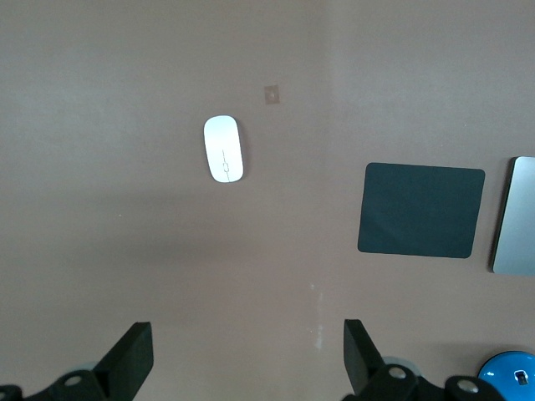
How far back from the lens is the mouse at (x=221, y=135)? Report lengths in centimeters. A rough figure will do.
Its depth is about 55 centimeters.
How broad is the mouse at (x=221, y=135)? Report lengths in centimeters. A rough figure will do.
It's about 6 centimeters across.
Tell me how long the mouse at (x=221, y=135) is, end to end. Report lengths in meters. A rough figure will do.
Around 0.12 meters long.
